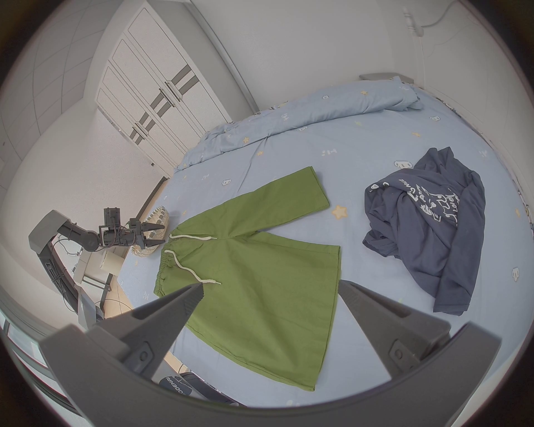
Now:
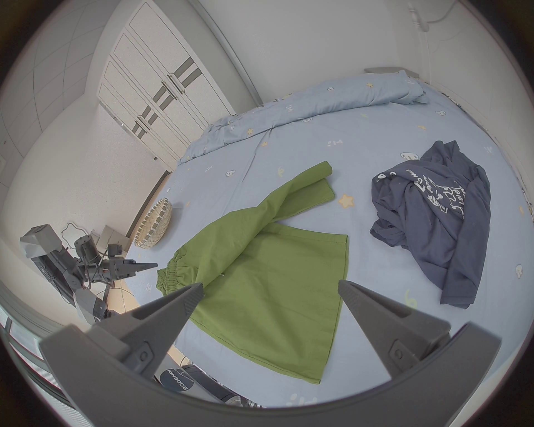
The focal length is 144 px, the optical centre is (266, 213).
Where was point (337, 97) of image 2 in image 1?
[332, 105]
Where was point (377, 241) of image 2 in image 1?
[370, 252]
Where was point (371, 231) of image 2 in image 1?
[364, 242]
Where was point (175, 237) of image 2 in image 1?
hidden
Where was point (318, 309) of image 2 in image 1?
[311, 319]
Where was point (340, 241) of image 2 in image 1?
[332, 252]
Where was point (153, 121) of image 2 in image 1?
[151, 127]
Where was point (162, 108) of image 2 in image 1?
[159, 114]
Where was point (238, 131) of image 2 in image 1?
[234, 139]
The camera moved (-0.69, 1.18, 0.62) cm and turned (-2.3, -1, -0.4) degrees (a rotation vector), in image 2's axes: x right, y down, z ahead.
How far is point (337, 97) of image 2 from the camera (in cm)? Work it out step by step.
In image 1: (332, 105)
Lens distortion: too large to triangulate
Estimated depth ≈ 48.2 cm
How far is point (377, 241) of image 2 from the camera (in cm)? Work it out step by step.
In image 1: (370, 252)
Lens distortion: too large to triangulate
Estimated depth ≈ 22.0 cm
